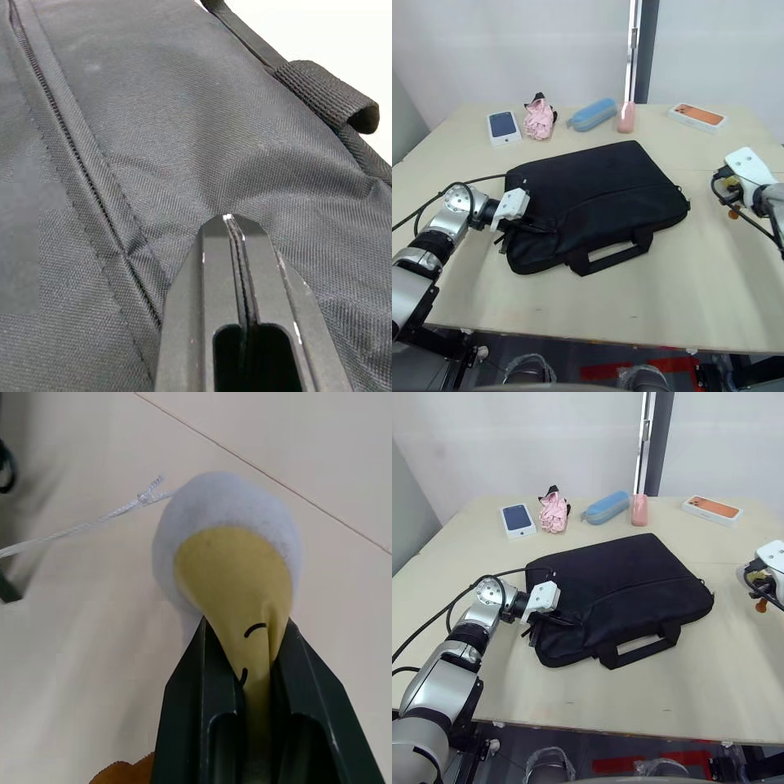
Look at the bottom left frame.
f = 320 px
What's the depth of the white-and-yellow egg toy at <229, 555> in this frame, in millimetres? 73 millimetres
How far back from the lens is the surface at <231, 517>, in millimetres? 86 millimetres
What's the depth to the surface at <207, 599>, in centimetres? 7.0 centimetres
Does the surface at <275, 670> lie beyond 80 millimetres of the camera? no
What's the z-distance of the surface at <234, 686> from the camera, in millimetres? 60 millimetres
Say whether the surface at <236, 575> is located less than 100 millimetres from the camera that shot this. yes
